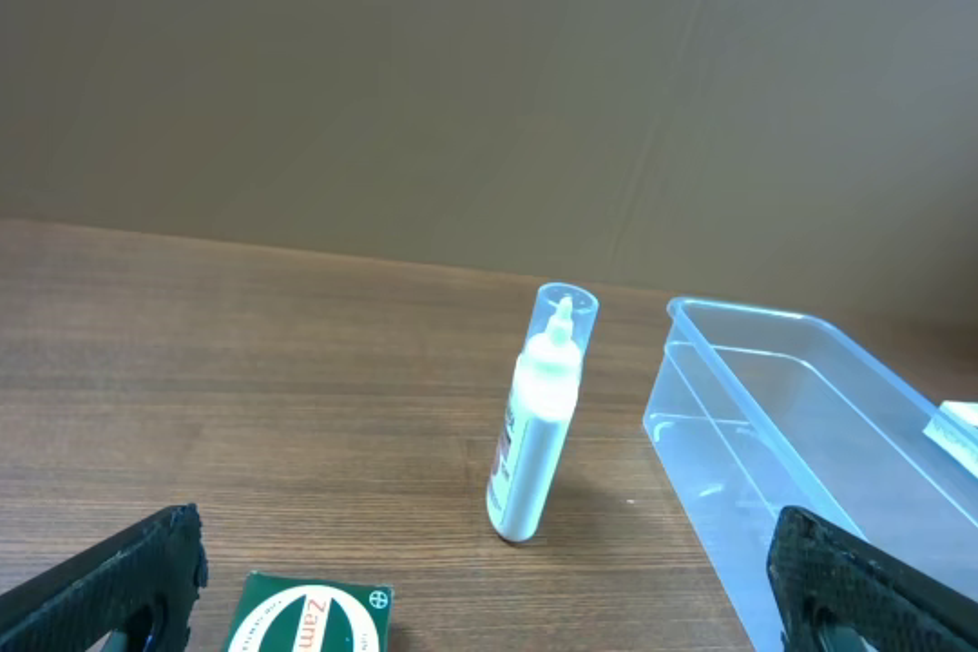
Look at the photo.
vertical aim offset for the green pack seen at <297, 614>, gripper frame (inches): down by 5.1
the container seen at <812, 404> sideways correction (inches): right by 8.9
the green pack seen at <297, 614> left/right from fingers (inches): left by 2.9
left/right shift for the white bottle seen at <547, 372> (inches): right by 1.1
